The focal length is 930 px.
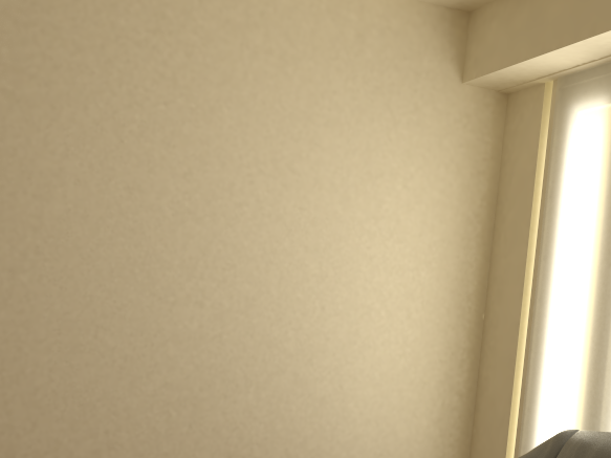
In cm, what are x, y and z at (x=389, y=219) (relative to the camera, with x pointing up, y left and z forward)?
(5, -45, 507)

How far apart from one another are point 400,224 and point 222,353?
47.7 inches

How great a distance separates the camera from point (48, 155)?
442 cm

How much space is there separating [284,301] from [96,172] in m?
1.16

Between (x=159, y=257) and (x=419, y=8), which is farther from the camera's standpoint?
(x=419, y=8)

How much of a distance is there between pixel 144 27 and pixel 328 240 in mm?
1431

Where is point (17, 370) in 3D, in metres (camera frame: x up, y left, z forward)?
(-0.67, 1.36, 4.32)

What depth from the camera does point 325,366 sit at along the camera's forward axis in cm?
490

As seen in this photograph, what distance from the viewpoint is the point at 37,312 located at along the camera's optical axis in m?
4.37

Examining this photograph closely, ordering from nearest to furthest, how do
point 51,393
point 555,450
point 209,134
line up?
point 555,450 < point 51,393 < point 209,134

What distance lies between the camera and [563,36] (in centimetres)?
443

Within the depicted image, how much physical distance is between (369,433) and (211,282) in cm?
120

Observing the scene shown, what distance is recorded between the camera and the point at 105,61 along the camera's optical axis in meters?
4.54

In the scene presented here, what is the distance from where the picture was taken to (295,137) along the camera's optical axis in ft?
16.0

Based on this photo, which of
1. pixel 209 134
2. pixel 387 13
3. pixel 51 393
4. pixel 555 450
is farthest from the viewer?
pixel 387 13

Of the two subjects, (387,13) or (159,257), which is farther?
(387,13)

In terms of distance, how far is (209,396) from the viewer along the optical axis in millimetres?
4660

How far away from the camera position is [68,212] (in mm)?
4442

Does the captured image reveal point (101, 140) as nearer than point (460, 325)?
Yes

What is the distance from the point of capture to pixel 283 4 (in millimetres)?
4886

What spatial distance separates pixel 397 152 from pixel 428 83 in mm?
427

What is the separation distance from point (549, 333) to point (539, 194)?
79cm

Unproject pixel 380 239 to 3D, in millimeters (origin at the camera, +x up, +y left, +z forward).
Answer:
(-58, -406, 5042)
